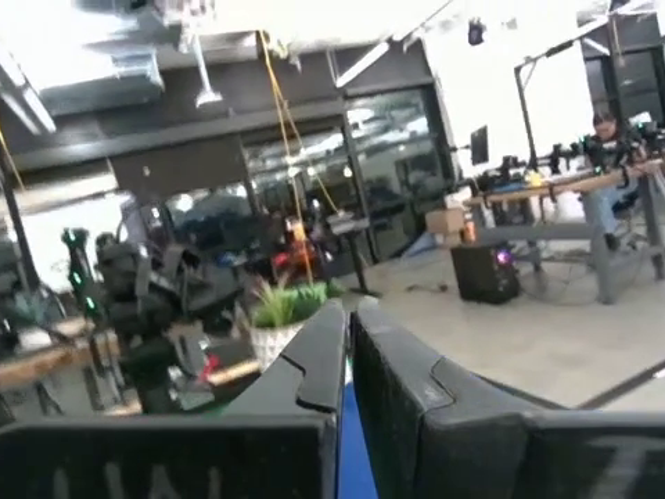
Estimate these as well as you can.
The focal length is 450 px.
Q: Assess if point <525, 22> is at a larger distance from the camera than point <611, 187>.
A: Yes
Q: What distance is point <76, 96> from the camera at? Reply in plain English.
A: That's 3.91m.
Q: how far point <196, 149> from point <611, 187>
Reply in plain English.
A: Estimated: 3.61m.
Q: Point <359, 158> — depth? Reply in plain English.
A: Roughly 5.06m from the viewpoint.
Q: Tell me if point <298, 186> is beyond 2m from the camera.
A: Yes
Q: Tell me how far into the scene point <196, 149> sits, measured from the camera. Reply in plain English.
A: It's 4.49m away.
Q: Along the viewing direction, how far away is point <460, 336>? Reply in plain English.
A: The camera is 3.07m from point <460, 336>.
